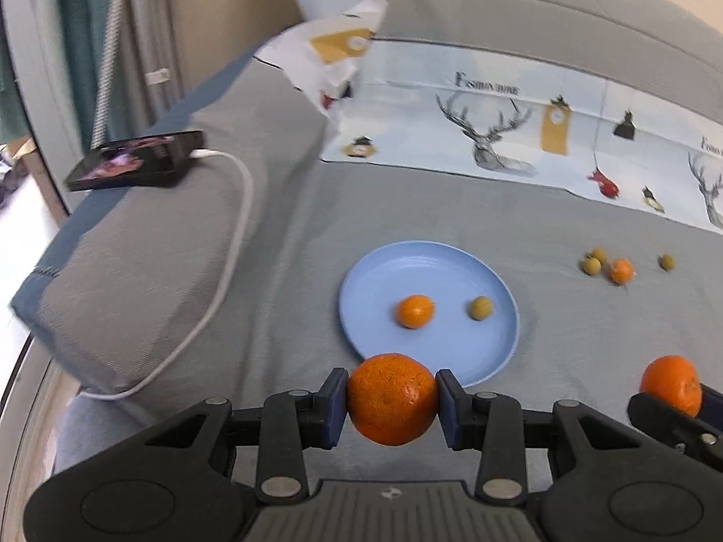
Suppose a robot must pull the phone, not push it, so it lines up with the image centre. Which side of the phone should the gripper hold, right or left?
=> right
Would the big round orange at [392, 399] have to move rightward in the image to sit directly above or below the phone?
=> no
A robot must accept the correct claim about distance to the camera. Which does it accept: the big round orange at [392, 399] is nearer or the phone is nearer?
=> the big round orange is nearer
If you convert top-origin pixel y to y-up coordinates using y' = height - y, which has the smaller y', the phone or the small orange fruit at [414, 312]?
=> the small orange fruit
